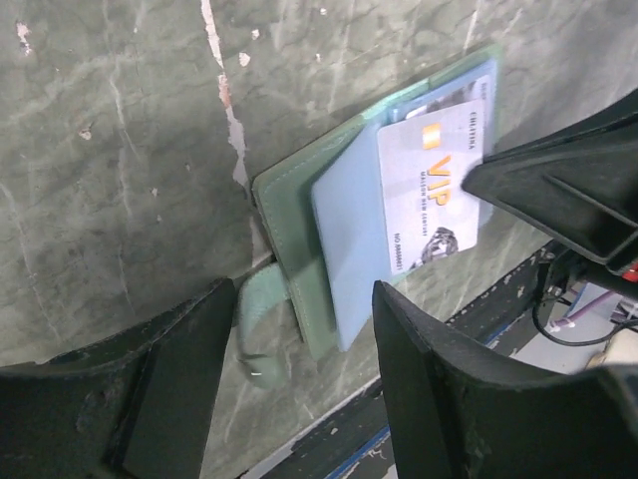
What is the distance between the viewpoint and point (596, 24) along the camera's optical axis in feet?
0.865

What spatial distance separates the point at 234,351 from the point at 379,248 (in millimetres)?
85

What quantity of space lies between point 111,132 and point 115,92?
1.1 centimetres

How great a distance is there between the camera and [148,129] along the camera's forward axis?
0.117 meters

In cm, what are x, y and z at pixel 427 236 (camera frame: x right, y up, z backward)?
(5.9, 0.3, -20.9)

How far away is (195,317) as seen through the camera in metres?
0.110

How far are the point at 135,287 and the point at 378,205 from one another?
0.363 ft

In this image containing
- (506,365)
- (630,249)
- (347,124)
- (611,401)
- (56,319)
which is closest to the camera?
(611,401)

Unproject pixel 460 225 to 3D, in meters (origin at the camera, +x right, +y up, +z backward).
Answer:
(0.077, 0.009, -0.212)

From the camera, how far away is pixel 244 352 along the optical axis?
176mm

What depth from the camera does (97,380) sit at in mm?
59

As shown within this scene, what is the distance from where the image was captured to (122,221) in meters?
0.122

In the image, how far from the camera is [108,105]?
0.357ft

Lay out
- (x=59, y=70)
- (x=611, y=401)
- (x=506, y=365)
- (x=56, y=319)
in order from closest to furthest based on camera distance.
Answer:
(x=611, y=401)
(x=506, y=365)
(x=59, y=70)
(x=56, y=319)

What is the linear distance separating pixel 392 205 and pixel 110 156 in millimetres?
124

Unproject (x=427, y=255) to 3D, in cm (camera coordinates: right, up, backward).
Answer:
(6.0, -0.8, -21.5)

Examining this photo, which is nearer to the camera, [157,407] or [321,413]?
[157,407]

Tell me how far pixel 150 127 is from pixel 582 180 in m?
0.188

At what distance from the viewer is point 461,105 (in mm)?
177

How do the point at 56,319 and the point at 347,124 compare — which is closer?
the point at 56,319

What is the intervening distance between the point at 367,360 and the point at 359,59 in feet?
0.555

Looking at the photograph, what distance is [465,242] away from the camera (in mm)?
220

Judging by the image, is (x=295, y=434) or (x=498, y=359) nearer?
(x=498, y=359)
